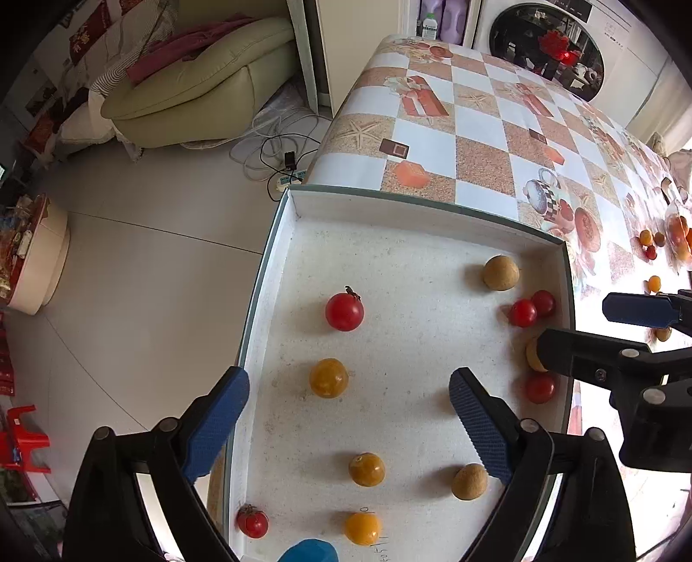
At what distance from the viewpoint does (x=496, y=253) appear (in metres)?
0.183

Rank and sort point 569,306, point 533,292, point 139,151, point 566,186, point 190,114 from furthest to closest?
point 139,151
point 190,114
point 566,186
point 533,292
point 569,306

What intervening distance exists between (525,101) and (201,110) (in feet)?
3.238

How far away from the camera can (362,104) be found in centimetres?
23.6

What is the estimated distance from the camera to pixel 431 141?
22.1cm

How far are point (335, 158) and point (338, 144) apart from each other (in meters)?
0.019

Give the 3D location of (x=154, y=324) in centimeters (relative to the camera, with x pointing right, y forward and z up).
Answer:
(-71.0, 78.5, -10.8)

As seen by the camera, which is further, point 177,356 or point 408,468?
point 177,356

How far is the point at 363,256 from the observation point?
0.183m

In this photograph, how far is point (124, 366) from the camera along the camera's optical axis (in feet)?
2.453

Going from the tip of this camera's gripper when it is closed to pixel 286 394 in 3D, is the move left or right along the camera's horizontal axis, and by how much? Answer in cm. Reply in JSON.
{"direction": "left", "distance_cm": 3.9}

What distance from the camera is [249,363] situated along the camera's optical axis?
145mm

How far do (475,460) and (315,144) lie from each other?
109.5cm

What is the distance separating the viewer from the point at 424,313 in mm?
171

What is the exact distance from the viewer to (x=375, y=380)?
0.160 meters

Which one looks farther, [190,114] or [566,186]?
[190,114]

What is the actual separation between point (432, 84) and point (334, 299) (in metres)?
0.310

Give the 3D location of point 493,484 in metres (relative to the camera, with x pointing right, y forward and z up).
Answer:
(0.104, 0.134, -0.136)

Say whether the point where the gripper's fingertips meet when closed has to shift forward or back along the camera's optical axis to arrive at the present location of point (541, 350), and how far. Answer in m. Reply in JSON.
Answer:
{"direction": "back", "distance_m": 0.034}

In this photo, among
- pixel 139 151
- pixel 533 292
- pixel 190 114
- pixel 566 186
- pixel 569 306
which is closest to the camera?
pixel 569 306

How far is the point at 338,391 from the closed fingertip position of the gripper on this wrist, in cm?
2.6

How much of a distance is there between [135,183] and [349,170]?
1482 mm

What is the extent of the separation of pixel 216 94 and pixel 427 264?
0.925 m

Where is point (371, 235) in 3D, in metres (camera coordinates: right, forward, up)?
(0.016, 0.188, 0.042)

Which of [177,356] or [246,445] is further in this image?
[177,356]

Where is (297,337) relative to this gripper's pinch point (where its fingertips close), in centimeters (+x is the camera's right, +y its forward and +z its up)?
(-3.3, 3.9, 0.7)

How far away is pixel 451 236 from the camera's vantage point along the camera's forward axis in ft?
0.607
